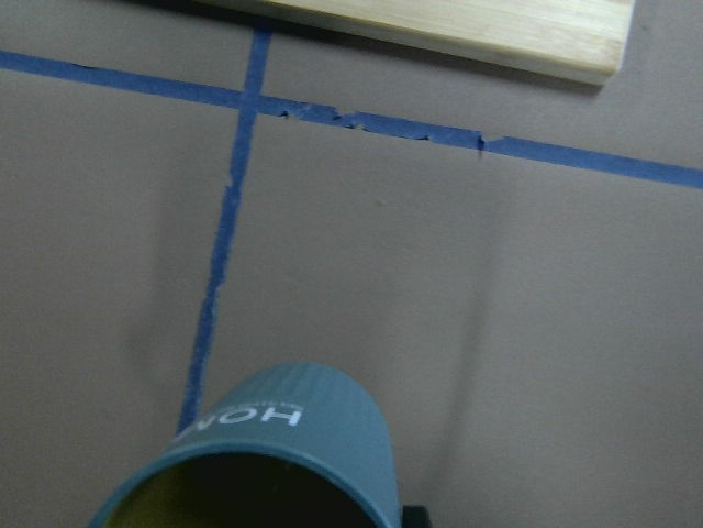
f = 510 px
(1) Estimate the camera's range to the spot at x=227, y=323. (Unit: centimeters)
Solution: 27.2 cm
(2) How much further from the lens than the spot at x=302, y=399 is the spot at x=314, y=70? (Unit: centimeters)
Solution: 11.7 cm
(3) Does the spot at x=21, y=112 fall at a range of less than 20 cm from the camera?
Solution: no
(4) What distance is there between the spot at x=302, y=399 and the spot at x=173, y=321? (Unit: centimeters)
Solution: 14.1 cm
